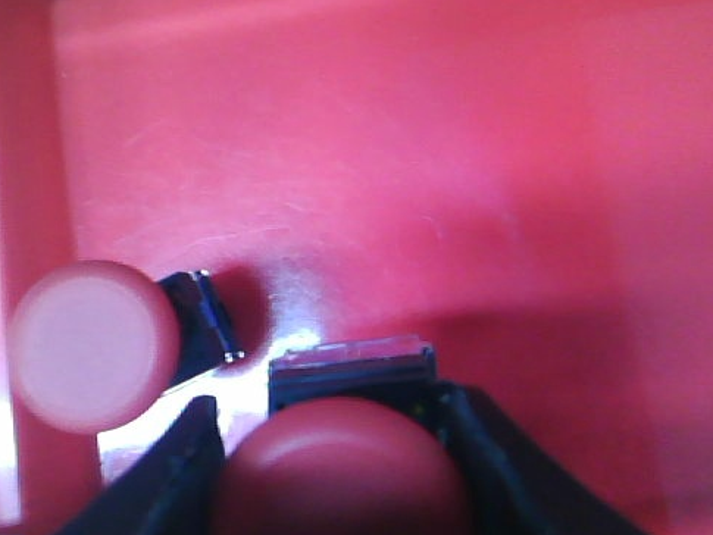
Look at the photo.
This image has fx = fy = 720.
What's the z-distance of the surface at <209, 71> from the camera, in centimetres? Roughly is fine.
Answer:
24 cm
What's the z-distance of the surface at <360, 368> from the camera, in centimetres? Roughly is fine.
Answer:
11 cm
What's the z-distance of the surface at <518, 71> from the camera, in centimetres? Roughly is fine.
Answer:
24 cm
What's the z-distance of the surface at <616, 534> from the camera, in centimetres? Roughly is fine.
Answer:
8 cm
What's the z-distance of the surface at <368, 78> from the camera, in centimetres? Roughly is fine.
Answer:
24 cm
